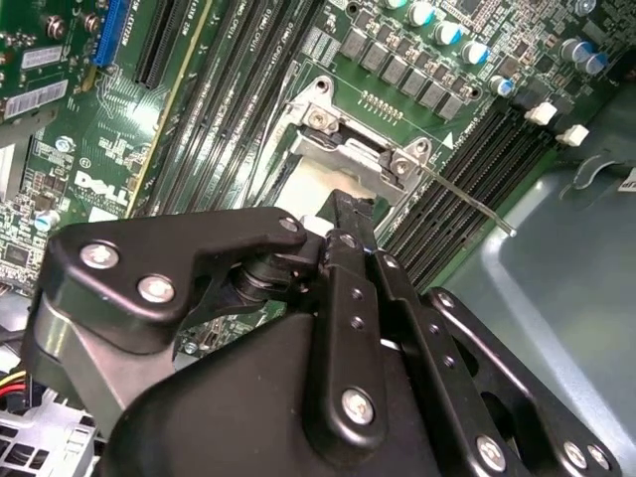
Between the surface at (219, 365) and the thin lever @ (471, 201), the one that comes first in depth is the surface at (219, 365).
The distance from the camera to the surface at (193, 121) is 17.7 cm.
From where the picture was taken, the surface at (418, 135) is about 18.6 cm away.
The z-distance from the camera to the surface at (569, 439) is 8.4 cm.
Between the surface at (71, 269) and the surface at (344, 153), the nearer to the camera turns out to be the surface at (71, 269).
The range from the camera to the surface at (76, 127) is 18.1 cm.
